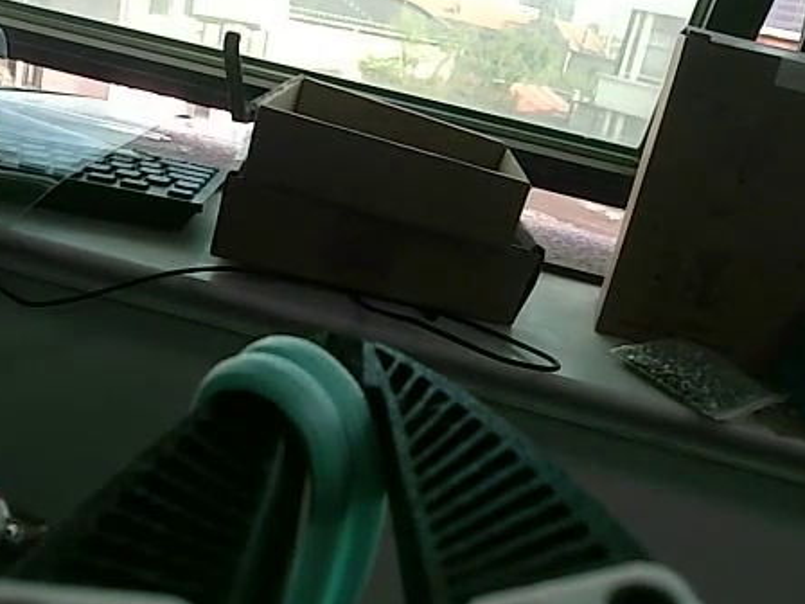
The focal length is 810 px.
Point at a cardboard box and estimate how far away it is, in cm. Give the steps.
Location: (344, 148)
Opposite edges: (256, 122), (523, 200)
Span in the image = √((523 - 256)² + (200 - 122)²) = 278 px
True span ≈ 15.9 cm
Depth = focal length × true span / span in the image = 810 × 15.9 / 278 = 46.3 cm
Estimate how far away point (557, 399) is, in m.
0.47
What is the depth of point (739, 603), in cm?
49.4
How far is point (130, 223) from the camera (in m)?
0.53
